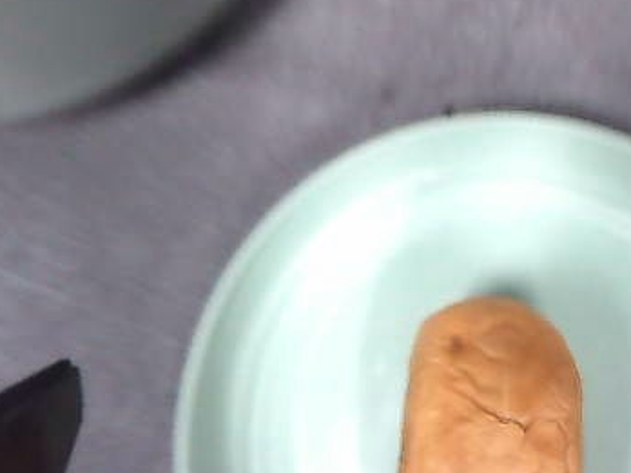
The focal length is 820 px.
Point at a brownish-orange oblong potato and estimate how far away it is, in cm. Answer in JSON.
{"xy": [488, 470], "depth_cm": 21.3}
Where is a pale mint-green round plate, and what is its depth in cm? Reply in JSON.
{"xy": [570, 216], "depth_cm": 26.9}
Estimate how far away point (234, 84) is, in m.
0.32
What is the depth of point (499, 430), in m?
0.21
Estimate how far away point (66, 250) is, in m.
0.32
